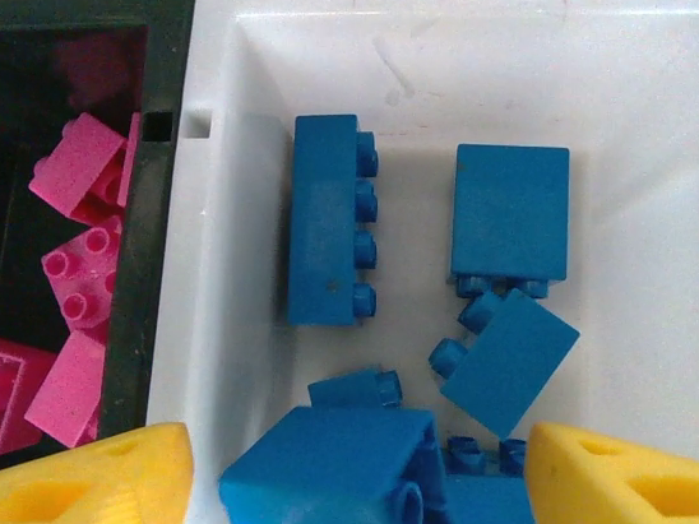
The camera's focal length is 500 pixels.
Would the black bin @ (75, 12) sit on the right once the photo is rotated through 180 degrees?
yes
If x were measured leftward from the right edge, which of the black bin @ (75, 12) and the image centre would have the higher x, the centre or the object?
the object
